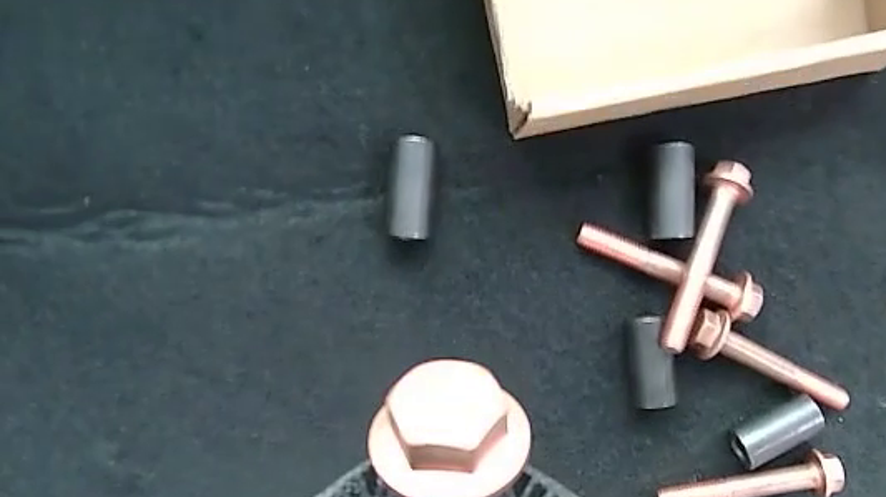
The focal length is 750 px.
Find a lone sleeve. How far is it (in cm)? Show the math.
Location: (409, 188)
Endpoints: (407, 242), (415, 134)
Span in pixels = √((415 - 407)² + (242 - 134)²) = 108 px
Physical span ≈ 3.9 cm
Depth = focal length × physical span / span in pixels = 750 × 3.9 / 108 = 27.1 cm
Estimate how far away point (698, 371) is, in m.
0.299
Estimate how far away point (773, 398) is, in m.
0.303
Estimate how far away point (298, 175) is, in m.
0.276
